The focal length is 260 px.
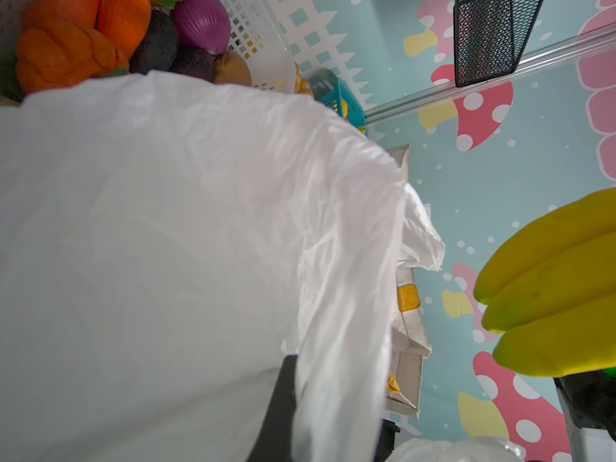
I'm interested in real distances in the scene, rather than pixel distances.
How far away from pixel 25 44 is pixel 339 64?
0.602 metres

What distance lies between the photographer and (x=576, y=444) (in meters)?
0.310

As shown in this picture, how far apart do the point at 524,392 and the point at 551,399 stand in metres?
0.049

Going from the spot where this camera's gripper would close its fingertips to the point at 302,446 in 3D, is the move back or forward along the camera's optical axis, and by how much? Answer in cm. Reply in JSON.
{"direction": "back", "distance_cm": 2.9}

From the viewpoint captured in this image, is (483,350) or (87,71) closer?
(87,71)

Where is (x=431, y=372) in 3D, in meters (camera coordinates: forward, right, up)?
(0.753, 0.347, -0.372)

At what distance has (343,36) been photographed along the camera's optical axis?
1.799 feet

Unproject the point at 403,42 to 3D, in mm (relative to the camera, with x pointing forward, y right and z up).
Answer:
(584, 217, 404)

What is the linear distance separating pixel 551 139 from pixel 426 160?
283 mm

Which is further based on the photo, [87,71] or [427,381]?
[427,381]

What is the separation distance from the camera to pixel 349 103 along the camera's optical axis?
2.480 feet

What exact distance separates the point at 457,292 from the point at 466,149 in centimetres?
37.6

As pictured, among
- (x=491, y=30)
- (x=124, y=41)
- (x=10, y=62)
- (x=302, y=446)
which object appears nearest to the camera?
(x=302, y=446)

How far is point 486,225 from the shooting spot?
710 millimetres

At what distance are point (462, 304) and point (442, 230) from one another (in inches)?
7.71

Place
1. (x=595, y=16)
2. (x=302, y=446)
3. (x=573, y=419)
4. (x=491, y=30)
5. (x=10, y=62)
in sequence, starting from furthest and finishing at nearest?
(x=595, y=16) > (x=491, y=30) > (x=573, y=419) > (x=10, y=62) > (x=302, y=446)

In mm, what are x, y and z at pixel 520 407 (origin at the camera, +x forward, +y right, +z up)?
(661, 519, -403)

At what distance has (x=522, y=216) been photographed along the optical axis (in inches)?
26.65

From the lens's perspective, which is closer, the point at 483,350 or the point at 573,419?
the point at 573,419

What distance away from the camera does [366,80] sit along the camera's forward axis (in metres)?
0.697

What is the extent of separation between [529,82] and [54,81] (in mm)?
952

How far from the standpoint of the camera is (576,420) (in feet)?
0.981

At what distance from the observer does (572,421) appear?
0.300 metres

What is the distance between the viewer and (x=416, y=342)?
1.345 feet

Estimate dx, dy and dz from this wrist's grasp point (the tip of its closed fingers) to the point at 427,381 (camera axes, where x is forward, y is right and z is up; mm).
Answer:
(660, 341, -349)

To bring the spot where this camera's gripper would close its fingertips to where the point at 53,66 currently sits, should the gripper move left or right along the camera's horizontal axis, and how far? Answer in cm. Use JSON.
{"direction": "left", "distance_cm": 15.8}

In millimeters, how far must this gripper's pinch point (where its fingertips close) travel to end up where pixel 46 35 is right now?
238
